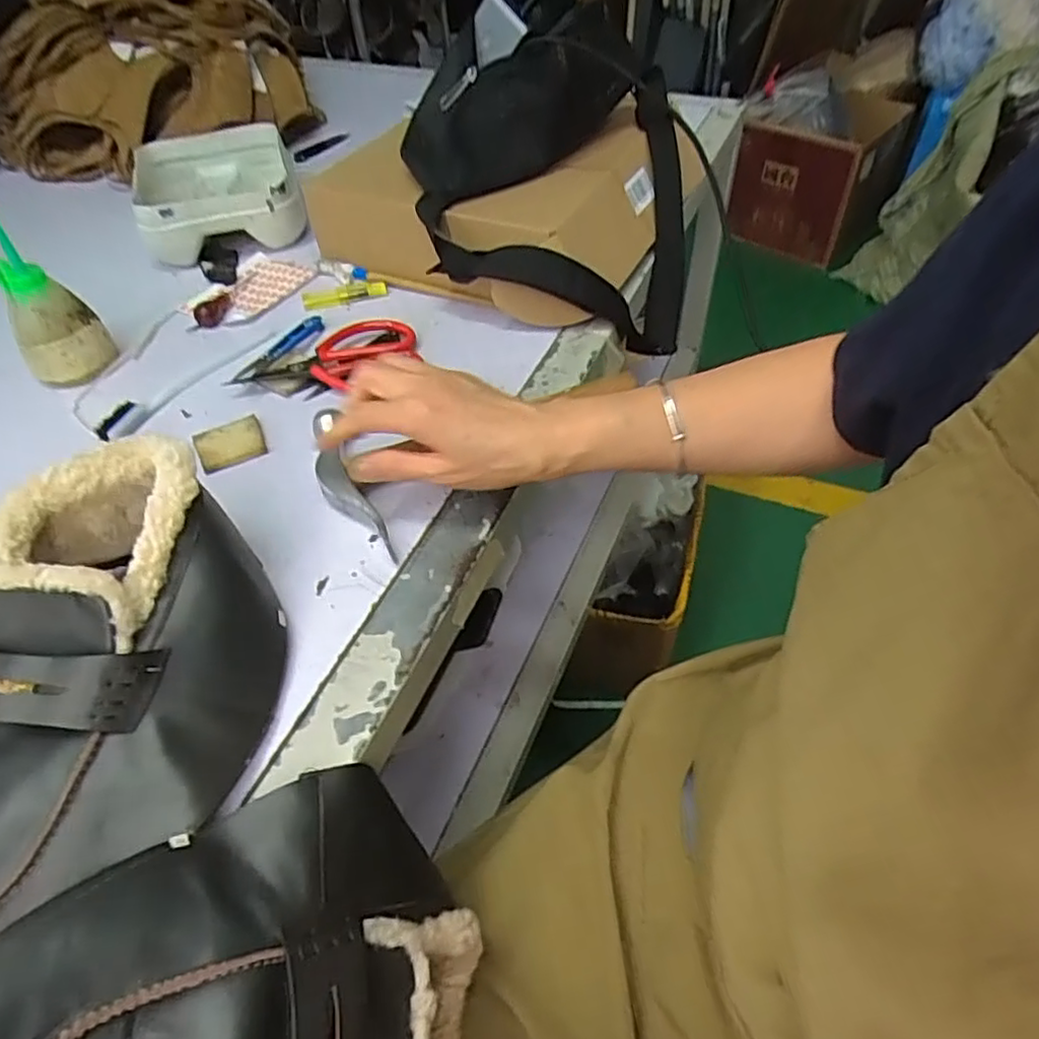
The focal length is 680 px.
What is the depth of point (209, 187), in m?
0.690
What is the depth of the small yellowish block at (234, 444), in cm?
51.2
